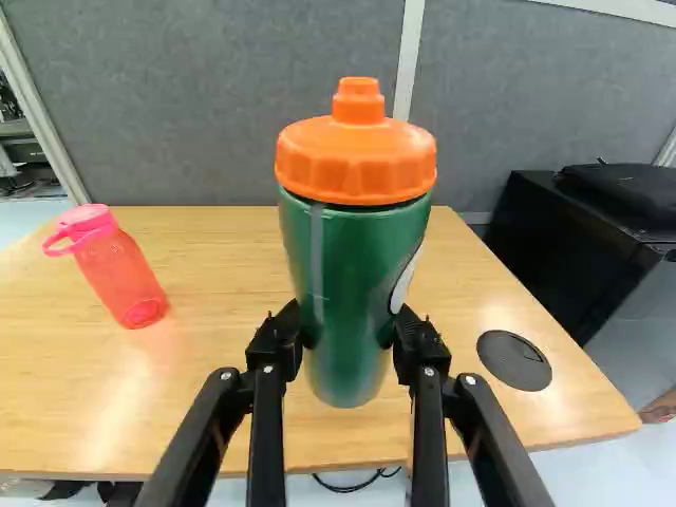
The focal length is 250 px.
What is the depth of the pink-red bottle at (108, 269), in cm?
28.6
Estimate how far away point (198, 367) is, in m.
0.312
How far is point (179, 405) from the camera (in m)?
0.276
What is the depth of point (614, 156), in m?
0.713
